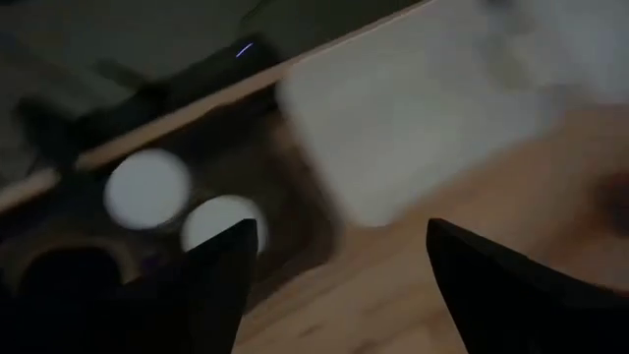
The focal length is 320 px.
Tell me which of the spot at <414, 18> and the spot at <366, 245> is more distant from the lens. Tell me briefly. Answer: the spot at <366, 245>
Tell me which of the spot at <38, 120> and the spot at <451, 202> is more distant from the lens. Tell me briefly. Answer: the spot at <451, 202>
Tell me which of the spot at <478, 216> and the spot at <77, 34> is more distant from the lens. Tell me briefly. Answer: the spot at <77, 34>
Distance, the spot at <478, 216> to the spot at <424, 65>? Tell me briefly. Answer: They're about 16.5 centimetres apart.
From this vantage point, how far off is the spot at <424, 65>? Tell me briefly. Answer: 28.5 centimetres.
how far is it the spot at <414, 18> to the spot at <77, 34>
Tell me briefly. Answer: Looks like 127.6 centimetres.
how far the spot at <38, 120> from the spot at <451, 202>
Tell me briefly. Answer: Straight line: 38.5 centimetres.
